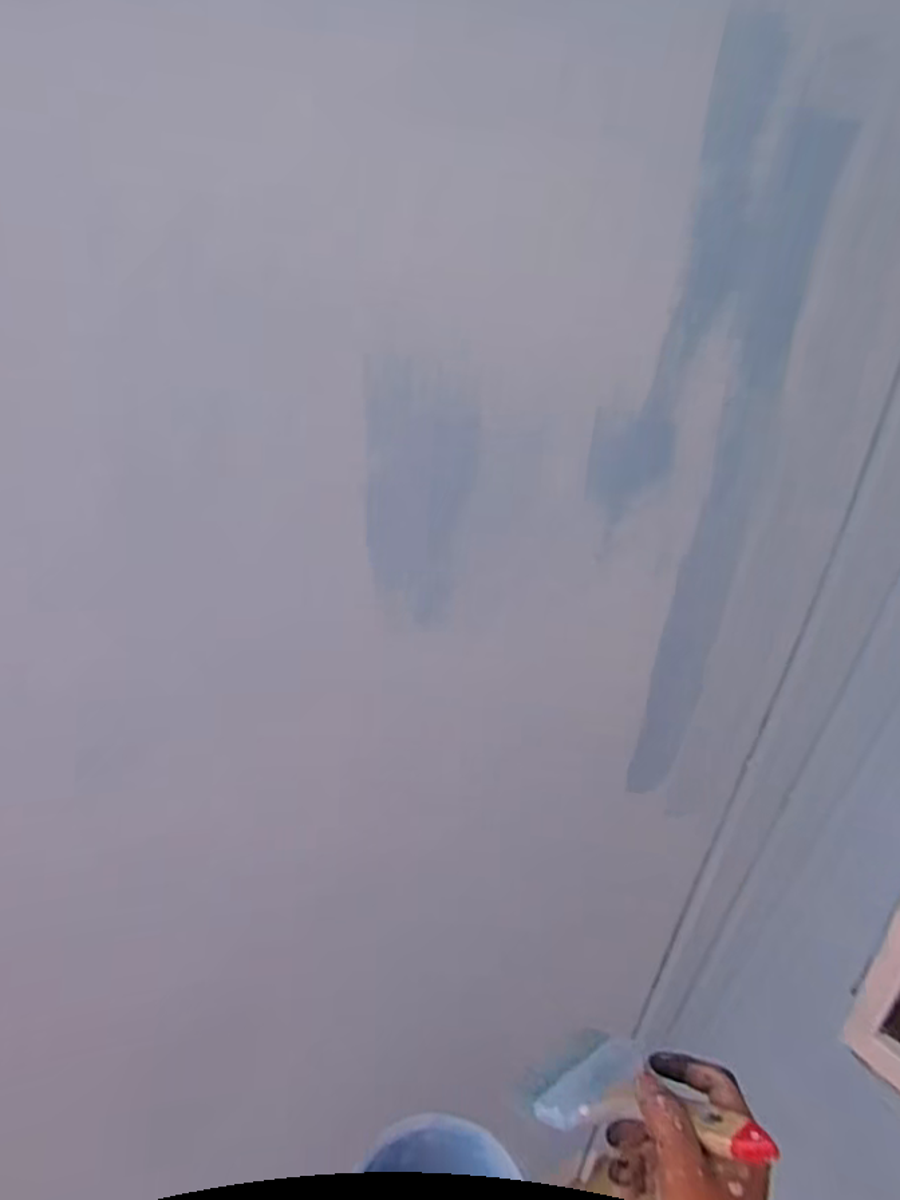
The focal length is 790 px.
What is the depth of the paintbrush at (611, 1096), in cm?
52.7
